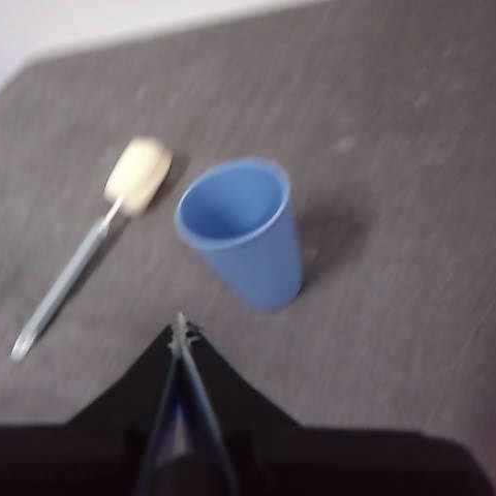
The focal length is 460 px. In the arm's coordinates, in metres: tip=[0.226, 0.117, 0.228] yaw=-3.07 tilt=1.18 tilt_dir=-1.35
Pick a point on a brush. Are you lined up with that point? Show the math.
Brush: at (94, 236)
Where the gripper would land if lowered straight down: below the picture
Gap right in the picture ~ -0.175 m
Gap up in the picture ~ 0.298 m
Picture right, in the arm's axes = (cos(yaw), sin(yaw)) = (cos(-3.07), sin(-3.07)) = (-0.997, -0.072)
Picture up, in the arm's axes = (-sin(yaw), cos(yaw)) = (0.072, -0.997)
Move = gap right * picture right + gap up * picture up = -0.175 * (-0.997, -0.072) + 0.298 * (0.072, -0.997) = (0.196, -0.285) m
New position = tip + move = (0.226, 0.117) + (0.196, -0.285) = (0.422, -0.168) m
Length of the move = sqrt(0.196**2 + (-0.285)**2) = 0.346 m
Lined up (within 0.02 m)? 0.346 >= 0.02, so no
